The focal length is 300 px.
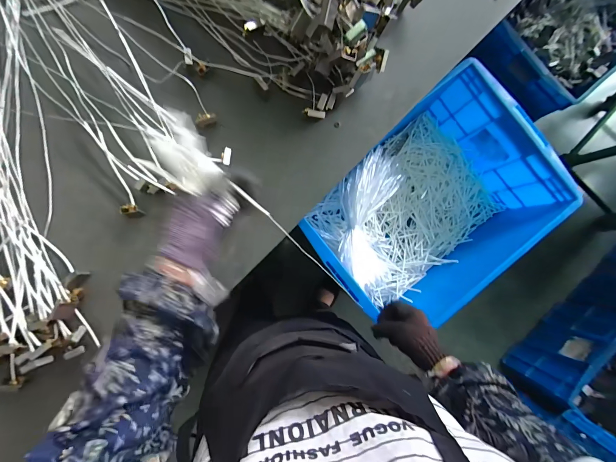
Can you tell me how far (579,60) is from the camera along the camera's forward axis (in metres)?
1.027

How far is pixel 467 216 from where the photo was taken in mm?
817

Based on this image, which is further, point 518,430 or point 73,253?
point 73,253

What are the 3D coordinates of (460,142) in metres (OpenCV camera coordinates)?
(0.409, -0.237, 0.804)

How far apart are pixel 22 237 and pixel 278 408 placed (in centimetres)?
51.2

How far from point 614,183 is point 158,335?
1.722 metres

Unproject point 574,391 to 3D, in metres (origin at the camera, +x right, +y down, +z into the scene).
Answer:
(0.786, 0.472, 0.887)

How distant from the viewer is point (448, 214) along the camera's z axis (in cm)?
82.9

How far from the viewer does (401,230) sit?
33.23 inches

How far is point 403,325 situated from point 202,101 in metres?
0.508

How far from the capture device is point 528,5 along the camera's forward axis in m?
1.051

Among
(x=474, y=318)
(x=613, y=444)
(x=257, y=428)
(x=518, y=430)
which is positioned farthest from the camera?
(x=474, y=318)

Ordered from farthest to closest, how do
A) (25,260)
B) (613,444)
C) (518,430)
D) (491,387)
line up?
(613,444)
(25,260)
(491,387)
(518,430)

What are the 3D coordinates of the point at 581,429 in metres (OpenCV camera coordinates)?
(0.731, 0.531, 0.805)

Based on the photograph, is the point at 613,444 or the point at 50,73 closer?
the point at 50,73

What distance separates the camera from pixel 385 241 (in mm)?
844

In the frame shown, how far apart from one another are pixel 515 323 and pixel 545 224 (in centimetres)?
71.0

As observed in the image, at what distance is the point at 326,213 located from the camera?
2.743 ft

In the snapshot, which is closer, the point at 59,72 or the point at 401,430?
the point at 401,430

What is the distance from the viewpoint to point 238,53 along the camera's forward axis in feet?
1.713

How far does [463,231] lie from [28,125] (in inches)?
37.73

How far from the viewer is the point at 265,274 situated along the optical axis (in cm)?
103.1

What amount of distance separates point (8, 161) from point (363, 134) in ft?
1.942
